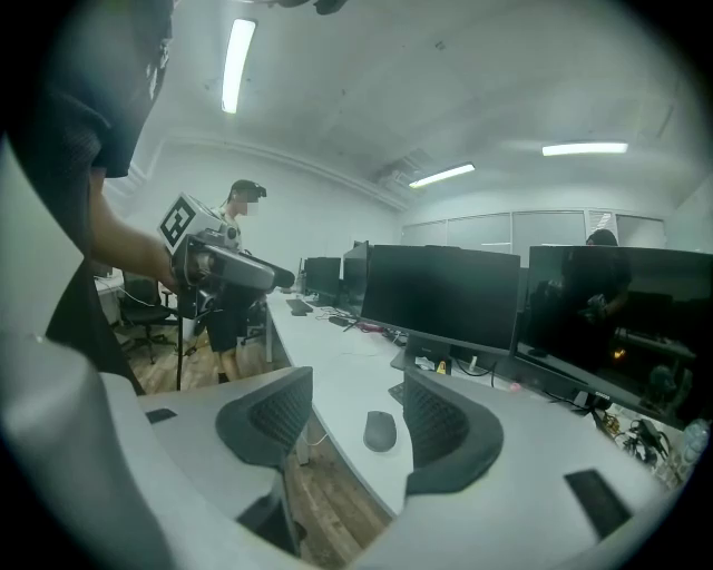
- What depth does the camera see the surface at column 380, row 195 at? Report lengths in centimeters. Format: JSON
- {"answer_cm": 342.7}
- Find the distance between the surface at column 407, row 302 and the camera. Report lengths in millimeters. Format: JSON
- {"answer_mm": 589}
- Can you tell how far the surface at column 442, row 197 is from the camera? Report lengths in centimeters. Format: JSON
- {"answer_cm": 310.4}
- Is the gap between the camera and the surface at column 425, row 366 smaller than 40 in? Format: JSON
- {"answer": true}
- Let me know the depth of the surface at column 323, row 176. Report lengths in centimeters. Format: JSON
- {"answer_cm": 301.5}
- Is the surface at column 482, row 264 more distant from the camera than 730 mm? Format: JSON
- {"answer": false}
